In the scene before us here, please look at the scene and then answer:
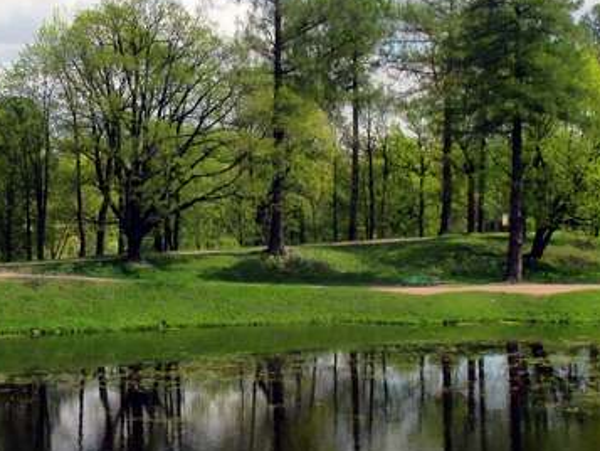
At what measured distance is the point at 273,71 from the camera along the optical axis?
6012 cm

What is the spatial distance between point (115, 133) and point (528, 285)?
23349 millimetres

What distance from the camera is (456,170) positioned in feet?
232

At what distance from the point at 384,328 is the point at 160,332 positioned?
10088 millimetres

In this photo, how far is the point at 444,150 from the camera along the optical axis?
7112cm

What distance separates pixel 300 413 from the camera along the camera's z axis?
103 feet

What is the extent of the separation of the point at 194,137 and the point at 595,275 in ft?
78.0

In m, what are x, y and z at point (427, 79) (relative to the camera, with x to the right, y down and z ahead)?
(7.76, -8.95, 69.72)

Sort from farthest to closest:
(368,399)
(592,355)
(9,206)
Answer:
1. (9,206)
2. (592,355)
3. (368,399)

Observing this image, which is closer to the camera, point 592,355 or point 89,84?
point 592,355

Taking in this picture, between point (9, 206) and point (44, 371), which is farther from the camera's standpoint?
point (9, 206)

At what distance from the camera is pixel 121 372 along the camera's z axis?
37.9 meters

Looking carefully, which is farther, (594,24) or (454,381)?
(594,24)

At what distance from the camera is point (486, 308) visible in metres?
54.3

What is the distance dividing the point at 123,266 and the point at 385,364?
2099cm

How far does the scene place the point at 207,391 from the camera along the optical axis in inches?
1356

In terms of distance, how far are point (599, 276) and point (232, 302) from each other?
22.5 m

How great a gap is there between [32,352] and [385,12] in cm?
3405

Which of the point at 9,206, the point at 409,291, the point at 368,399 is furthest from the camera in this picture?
the point at 9,206

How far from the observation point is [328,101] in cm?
6109

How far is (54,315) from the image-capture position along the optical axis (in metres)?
48.8

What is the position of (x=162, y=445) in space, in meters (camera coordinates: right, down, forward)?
(-3.40, 5.40, 27.08)

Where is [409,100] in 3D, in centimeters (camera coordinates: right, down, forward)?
(660, -768, 6933)
